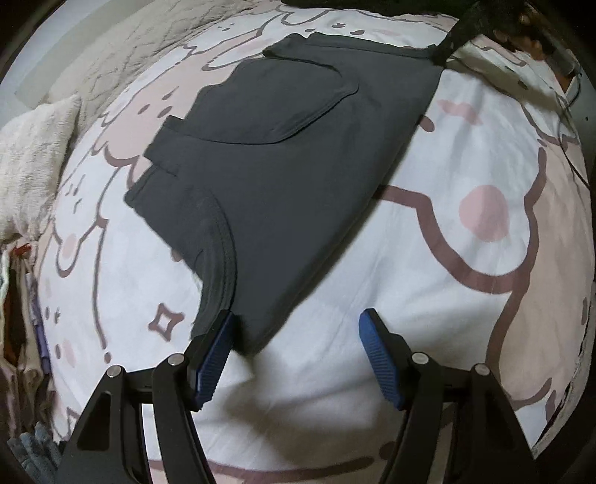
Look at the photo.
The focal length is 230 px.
Find which of the point at (209, 260) and the point at (388, 324) lies farther from the camera.
That would be the point at (209, 260).
What is the distance between the camera and the point at (265, 341)? A rough figure will do.
Roughly 5 in from the viewpoint.
depth from camera for the point at (453, 350)
A rough figure will do.
Close to 4 in.
What is the true 3D distance from the point at (417, 291) to the point at (388, 324)? A rough figure will do.
Around 1 in, point to point.
I want to know how far the point at (290, 449) is from the camera. A rough figure will do.
The point at (290, 449) sits about 4 in away.
